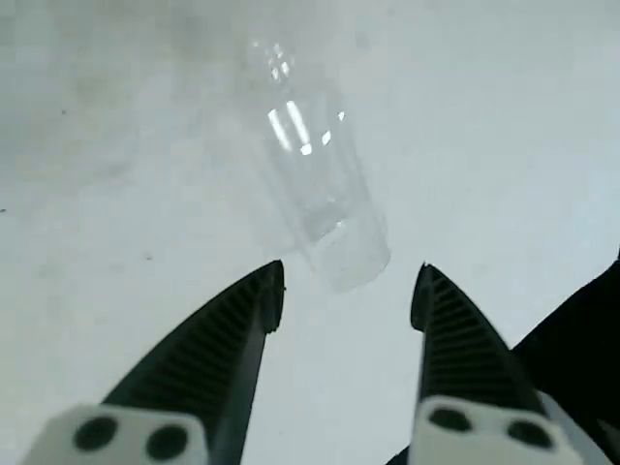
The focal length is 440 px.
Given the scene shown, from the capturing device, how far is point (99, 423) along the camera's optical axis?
2.90 inches

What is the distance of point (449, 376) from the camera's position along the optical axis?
0.295 ft

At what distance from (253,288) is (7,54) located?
0.360ft

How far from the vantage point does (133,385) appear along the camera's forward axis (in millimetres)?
87

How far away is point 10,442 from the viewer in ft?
0.614

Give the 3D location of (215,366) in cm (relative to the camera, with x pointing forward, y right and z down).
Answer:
(9.5, -2.2, 2.9)

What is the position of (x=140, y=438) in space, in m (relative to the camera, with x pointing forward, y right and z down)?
(0.071, -0.029, 0.033)

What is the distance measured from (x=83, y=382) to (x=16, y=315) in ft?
0.145

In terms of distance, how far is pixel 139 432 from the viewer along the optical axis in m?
0.072

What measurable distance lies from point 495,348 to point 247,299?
0.209 feet

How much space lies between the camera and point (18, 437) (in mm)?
189

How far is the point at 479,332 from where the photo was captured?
10.4 centimetres

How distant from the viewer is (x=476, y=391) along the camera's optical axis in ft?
0.283

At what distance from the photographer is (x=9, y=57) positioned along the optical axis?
0.458 feet

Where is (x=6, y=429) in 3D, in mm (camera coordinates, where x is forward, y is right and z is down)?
(184, -133, 84)
